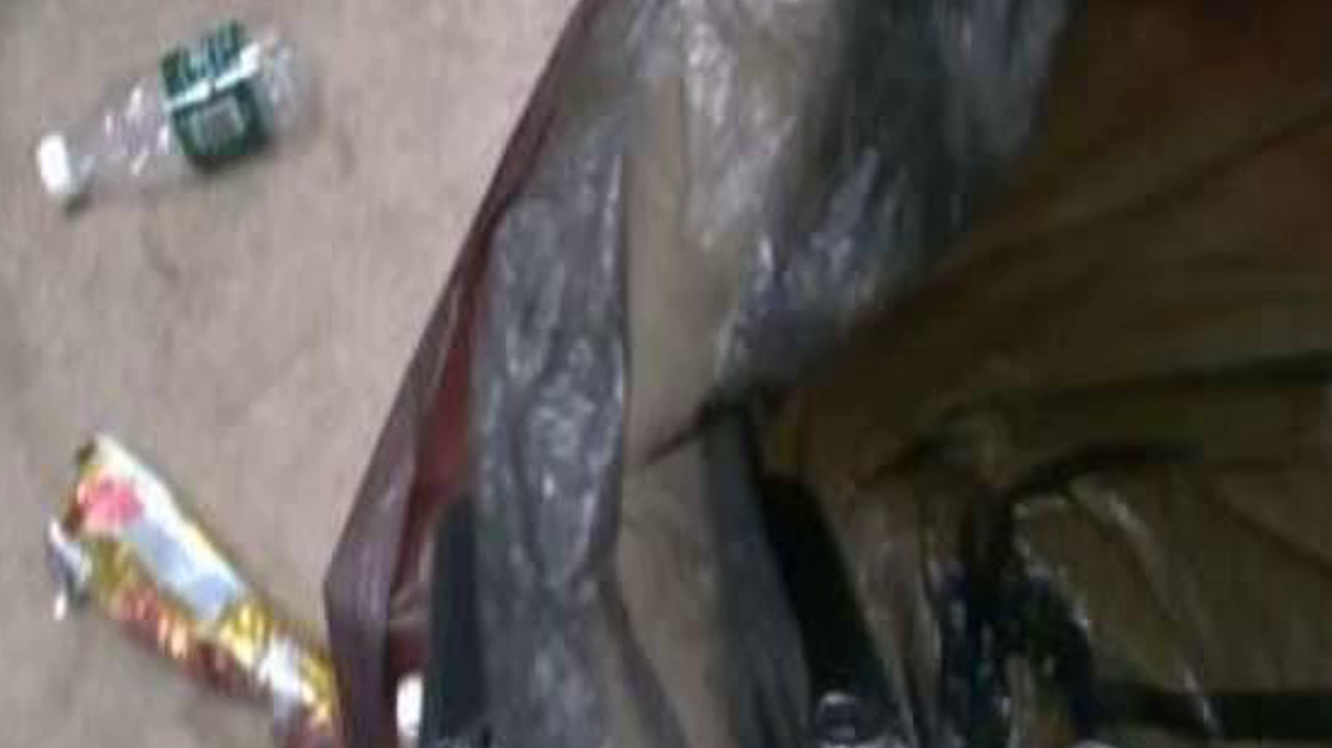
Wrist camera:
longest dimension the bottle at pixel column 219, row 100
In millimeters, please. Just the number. 188
